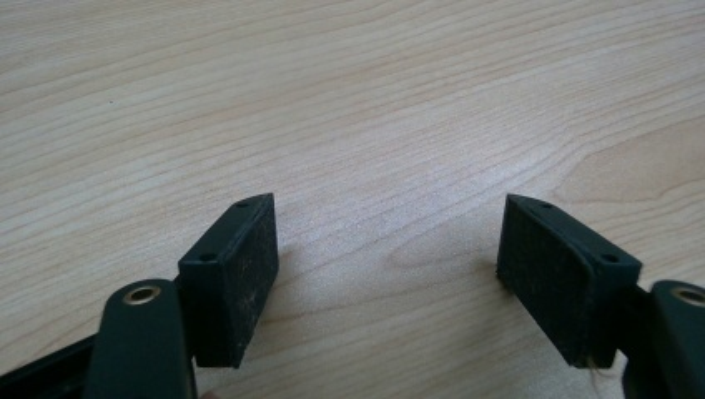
<question>From the camera, how far is the surface at (135, 180)?</question>
<answer>149 mm</answer>
<question>How far is it from the surface at (107, 112) over to the surface at (135, 180)?</question>
<answer>39 mm</answer>
<question>How far back from the surface at (597, 321) is the surface at (93, 47) along the optical axis?</question>
<answer>108 mm</answer>
<question>Need the closer of the surface at (629, 218) and the surface at (64, 298) to the camera.</question>
<answer>The surface at (64, 298)</answer>
<question>What depth would a depth sensor at the camera report for the surface at (118, 187)?</question>
<answer>147 mm</answer>
<question>What's the distance to the surface at (107, 112) from the camera position?</question>
<answer>161 mm</answer>
